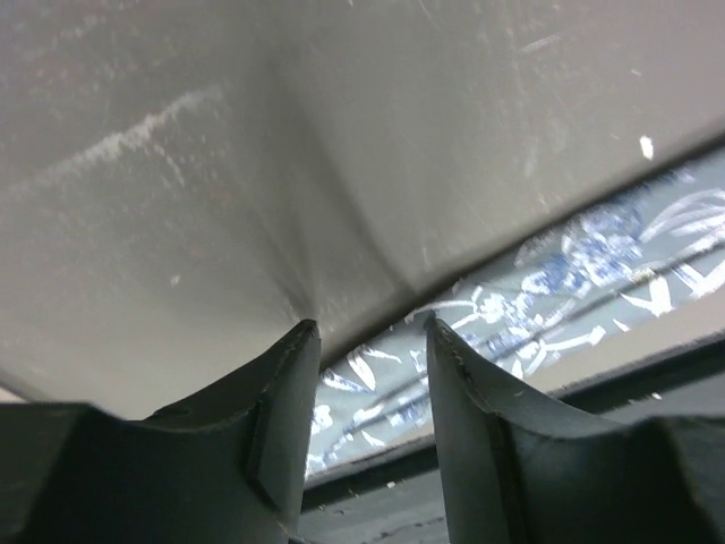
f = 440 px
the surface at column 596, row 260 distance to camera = 6 inches.
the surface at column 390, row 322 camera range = 6 inches.
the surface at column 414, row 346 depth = 6 inches.
